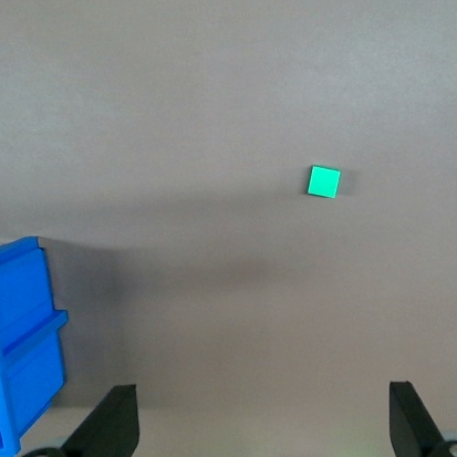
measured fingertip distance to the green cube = 412 millimeters
